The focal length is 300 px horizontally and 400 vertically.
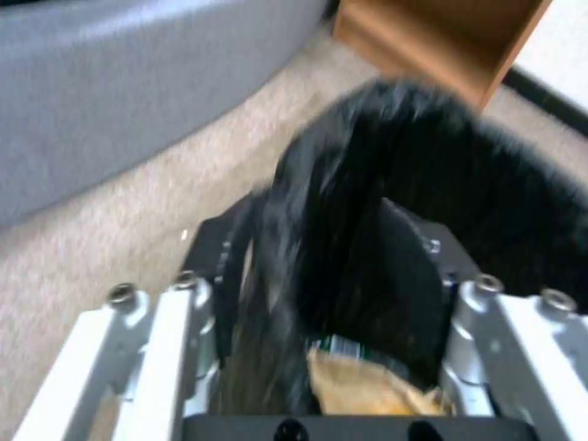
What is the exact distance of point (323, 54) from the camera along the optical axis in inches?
29.64

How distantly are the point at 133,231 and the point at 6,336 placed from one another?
0.157 m

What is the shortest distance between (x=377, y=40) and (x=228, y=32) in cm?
42.7

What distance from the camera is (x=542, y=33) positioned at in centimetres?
79.4

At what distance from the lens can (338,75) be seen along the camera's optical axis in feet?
2.386

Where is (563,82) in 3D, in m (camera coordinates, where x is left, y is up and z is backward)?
(-0.734, 0.280, -0.809)

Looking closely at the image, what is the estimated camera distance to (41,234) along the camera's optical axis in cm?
38.9

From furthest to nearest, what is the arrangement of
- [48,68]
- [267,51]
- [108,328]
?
1. [267,51]
2. [48,68]
3. [108,328]

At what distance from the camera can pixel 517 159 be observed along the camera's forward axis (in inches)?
8.81

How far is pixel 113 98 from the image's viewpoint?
0.388 metres

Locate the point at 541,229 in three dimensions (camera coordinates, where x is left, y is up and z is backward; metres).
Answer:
(-0.191, -0.006, -0.228)

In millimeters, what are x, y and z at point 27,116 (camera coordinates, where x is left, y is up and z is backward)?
(301, 87, -332)

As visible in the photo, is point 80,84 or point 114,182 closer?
point 80,84

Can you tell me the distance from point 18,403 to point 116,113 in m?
0.272

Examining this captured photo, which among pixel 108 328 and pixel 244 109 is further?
pixel 244 109

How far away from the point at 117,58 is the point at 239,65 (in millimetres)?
213

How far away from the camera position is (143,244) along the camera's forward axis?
1.358 ft

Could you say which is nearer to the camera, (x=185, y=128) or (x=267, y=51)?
(x=185, y=128)

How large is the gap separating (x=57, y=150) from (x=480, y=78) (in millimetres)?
855

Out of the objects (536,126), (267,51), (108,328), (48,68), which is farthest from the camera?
(536,126)

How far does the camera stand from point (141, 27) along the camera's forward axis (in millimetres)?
370

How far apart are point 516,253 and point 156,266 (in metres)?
0.404

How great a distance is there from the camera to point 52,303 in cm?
35.4
